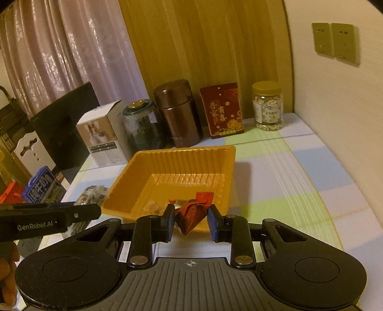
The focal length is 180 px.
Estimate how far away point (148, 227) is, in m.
0.08
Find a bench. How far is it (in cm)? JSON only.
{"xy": [299, 182], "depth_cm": 35.0}
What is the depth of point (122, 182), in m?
0.42
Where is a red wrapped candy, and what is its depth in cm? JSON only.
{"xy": [193, 210], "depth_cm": 13.5}
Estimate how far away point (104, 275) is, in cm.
4.5
